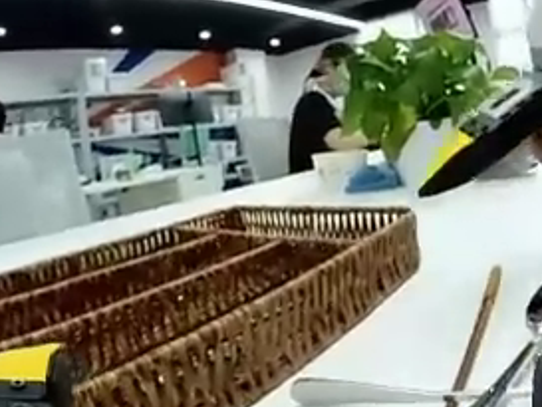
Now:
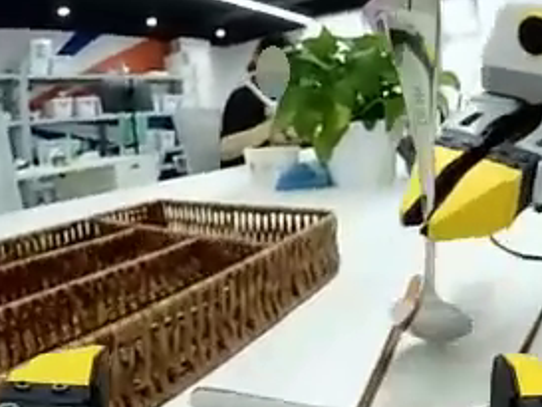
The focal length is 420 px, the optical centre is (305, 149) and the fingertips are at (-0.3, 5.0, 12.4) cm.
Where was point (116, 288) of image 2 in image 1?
[204, 291]
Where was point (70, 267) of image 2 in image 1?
[154, 273]
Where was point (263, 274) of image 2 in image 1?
[352, 271]
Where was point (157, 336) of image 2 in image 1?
[256, 332]
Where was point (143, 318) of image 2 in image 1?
[239, 317]
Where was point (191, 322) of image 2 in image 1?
[288, 317]
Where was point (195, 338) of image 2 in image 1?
[291, 333]
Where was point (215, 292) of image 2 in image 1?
[309, 289]
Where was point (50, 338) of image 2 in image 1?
[142, 340]
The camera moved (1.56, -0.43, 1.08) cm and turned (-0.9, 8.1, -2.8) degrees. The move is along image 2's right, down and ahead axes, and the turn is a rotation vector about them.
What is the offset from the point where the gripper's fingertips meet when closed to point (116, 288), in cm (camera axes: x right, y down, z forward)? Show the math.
Match in image 1: (204, 291)
Lens distortion: too large to triangulate
Depth ≈ 24.9 cm
Right of the camera ≈ -12.7 cm
Down from the camera ≈ 9.3 cm
From the fingertips = (right, down, depth) - fingertips = (-12.7, 9.3, 24.9) - (-0.3, 5.0, 12.4) = (-12.4, 4.3, 12.5) cm
If I closed now, would that point be between the fingertips? no
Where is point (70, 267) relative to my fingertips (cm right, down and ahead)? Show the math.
Match in image 1: (154, 273)
Lens distortion: too large to triangulate
Depth ≈ 29.7 cm
Right of the camera ≈ -19.4 cm
Down from the camera ≈ 9.7 cm
From the fingertips = (right, down, depth) - fingertips = (-19.4, 9.7, 29.7) - (-0.3, 5.0, 12.4) = (-19.1, 4.7, 17.3) cm
If I closed now, would that point be between the fingertips? no
